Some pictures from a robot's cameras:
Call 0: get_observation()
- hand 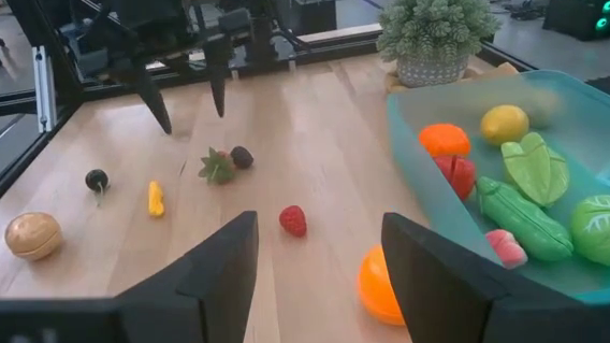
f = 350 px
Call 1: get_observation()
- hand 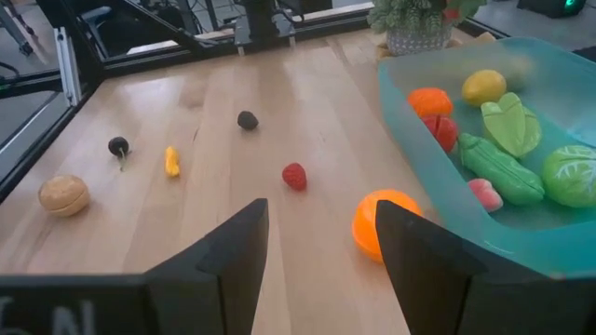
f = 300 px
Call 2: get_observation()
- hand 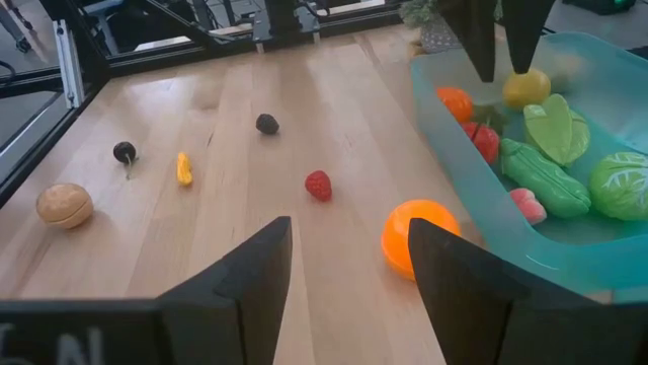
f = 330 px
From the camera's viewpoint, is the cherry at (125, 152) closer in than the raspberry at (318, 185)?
No.
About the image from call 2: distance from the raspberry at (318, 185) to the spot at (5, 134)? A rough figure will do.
The distance separating the raspberry at (318, 185) and the spot at (5, 134) is roughly 52 cm.
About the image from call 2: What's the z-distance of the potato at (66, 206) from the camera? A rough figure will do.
The estimated depth of the potato at (66, 206) from the camera is 30 cm.
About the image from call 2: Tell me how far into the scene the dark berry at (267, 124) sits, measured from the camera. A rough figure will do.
Measured from the camera, the dark berry at (267, 124) is 39 cm away.
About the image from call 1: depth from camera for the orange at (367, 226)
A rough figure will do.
Measured from the camera, the orange at (367, 226) is 23 cm away.
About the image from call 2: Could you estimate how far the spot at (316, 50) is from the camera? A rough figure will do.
From the lens, the spot at (316, 50) is about 59 cm away.
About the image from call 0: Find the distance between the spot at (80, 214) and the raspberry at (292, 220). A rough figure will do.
A straight line from the spot at (80, 214) to the raspberry at (292, 220) would be 25 cm long.
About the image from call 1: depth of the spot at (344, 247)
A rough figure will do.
The spot at (344, 247) has a depth from the camera of 25 cm.
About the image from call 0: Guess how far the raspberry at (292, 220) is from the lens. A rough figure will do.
Looking through the camera, the raspberry at (292, 220) is about 31 cm away.
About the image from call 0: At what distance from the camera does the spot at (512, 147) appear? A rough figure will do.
The distance from the camera to the spot at (512, 147) is 33 cm.
